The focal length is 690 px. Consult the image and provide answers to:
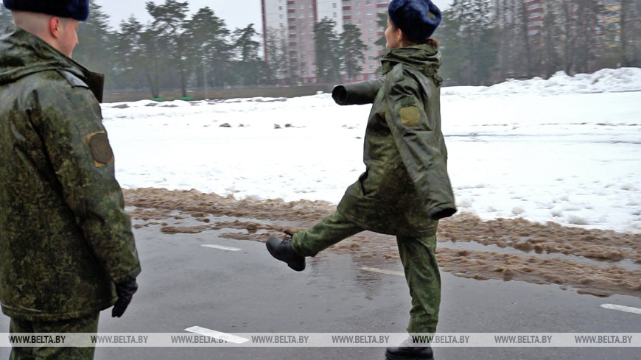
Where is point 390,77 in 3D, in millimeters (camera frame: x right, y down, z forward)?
(339, -494, 3312)

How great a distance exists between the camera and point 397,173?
11.2 ft

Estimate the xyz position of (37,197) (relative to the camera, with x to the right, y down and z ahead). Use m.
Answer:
(-0.94, 0.06, 2.30)

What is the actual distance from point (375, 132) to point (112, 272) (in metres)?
1.62

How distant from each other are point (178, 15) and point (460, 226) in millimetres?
72272

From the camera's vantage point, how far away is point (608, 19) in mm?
68625

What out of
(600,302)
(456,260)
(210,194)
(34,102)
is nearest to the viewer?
(34,102)

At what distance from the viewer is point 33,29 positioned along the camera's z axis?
233 cm

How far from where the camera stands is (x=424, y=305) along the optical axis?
3.47 metres

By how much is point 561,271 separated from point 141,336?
3.26 metres

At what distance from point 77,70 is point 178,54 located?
7603 centimetres

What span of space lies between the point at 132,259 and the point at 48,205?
332mm

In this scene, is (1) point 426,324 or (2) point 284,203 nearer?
(1) point 426,324

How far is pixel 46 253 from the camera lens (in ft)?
7.61

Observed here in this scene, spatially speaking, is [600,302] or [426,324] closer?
[426,324]

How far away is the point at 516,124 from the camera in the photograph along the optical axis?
23219 mm

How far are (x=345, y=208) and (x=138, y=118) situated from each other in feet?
117

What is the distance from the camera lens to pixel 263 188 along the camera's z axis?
10.9 meters

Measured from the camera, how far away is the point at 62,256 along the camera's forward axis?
2.33 metres

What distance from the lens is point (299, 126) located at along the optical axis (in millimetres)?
26391

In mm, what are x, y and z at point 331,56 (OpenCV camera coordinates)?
(1325, -14362, 79688)

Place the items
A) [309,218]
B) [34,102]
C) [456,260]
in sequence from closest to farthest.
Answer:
[34,102], [456,260], [309,218]

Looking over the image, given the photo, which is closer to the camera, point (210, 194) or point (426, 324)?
point (426, 324)
